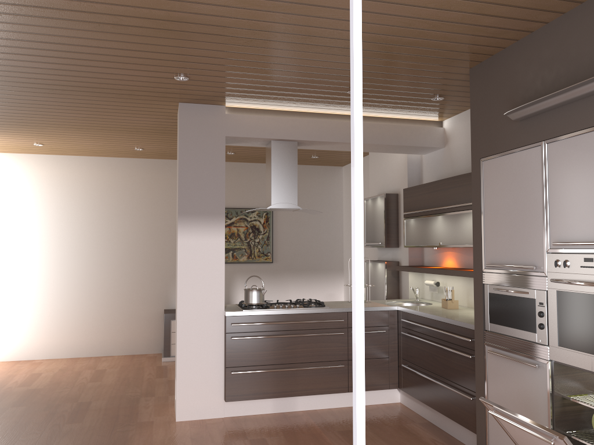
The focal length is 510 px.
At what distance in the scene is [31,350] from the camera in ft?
22.0

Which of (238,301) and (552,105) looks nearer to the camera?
(552,105)

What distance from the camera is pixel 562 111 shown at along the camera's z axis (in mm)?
2765

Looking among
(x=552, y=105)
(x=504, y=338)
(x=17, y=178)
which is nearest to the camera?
(x=552, y=105)

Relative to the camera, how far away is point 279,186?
4.69 m

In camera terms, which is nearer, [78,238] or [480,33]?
[480,33]

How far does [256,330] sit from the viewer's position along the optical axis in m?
4.42

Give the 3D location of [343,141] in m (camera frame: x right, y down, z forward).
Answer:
(0.44, -0.76, 4.80)

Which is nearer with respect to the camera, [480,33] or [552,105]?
[552,105]

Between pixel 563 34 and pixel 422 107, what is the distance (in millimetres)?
1857

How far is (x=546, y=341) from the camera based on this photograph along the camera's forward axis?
2866mm

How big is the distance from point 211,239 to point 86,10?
7.13ft

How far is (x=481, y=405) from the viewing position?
11.3 ft

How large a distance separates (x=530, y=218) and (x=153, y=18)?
7.95ft

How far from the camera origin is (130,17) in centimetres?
279

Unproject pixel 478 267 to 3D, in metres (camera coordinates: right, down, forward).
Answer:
(1.23, 0.31, 3.49)

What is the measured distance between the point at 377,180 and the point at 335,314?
2221 mm

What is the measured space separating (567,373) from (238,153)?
4.90m

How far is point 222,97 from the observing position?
427 centimetres

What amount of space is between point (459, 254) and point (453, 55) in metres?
2.04

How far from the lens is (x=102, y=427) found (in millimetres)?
4159

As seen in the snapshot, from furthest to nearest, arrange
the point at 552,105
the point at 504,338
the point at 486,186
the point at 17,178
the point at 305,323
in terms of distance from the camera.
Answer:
the point at 17,178, the point at 305,323, the point at 486,186, the point at 504,338, the point at 552,105

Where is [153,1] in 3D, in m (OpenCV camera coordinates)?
(-0.73, -1.13, 2.62)
